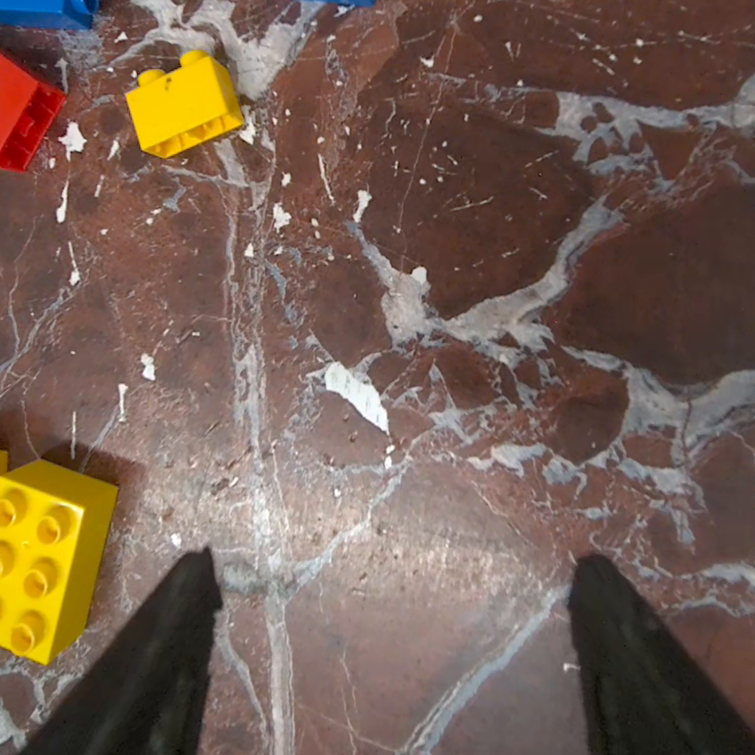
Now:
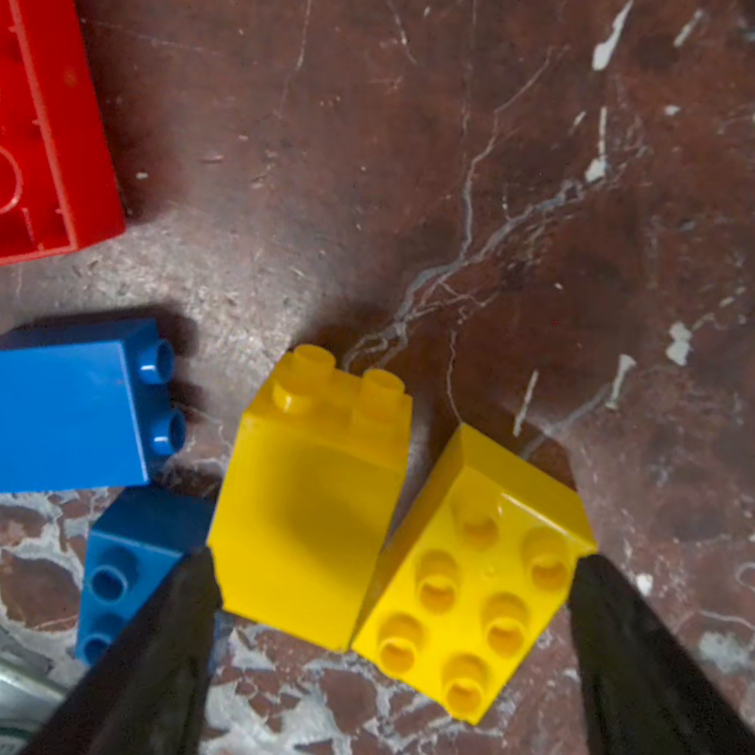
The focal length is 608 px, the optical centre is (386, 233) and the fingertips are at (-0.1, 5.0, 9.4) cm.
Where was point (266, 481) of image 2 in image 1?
out of view
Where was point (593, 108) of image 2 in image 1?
[64, 243]
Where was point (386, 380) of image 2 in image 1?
out of view
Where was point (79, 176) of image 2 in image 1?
out of view
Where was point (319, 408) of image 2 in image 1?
out of view
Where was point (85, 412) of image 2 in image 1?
out of view
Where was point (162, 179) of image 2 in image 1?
out of view
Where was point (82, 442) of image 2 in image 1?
out of view
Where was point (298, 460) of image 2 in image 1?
out of view
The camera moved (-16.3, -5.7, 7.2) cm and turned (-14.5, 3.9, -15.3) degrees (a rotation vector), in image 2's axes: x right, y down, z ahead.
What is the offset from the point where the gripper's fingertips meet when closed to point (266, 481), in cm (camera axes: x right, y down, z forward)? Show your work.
In image 1: out of view, so can't triangulate
Depth ≈ 11.3 cm
Right of the camera ≈ -2.2 cm
Down from the camera ≈ 4.3 cm
From the fingertips = (right, down, depth) - fingertips = (-2.2, 4.3, 11.3) - (-0.1, 5.0, 9.4) = (-2.1, -0.7, 1.9) cm
Is that point where the fingertips would close? no
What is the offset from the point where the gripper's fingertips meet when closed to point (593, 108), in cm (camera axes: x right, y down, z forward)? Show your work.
In image 1: (64, 243)
Lens distortion: small
Corrected for the turn = (64, 243) rotated by (14.5, -3.9, 15.3) degrees = (23, -15)
Shift in x = 23 - 593 = -570 px
Pixels from centre = 23 - 386 = -363 px
Depth = (focal length × move right - pixels from centre × move ahead) / shift = (608 × (-16.3) - (-363) × 7.2) / (-570) = (-9910.4 - (-2613.6)) / (-570) = -7296.8 / (-570) = 12.8 cm
Right of the camera = (x - centre x) × depth / focal length = (593 - 386) × 12.8 / 608 = 4.4 cm
Down from the camera = (y - centre y) × depth / focal length = (108 - 233) × 12.8 / 608 = -2.6 cm
From the fingertips = (right, down, depth) - fingertips = (4.4, -2.6, 12.8) - (-0.1, 5.0, 9.4) = (4.5, -7.6, 3.4) cm
Is that point where the fingertips would close? no
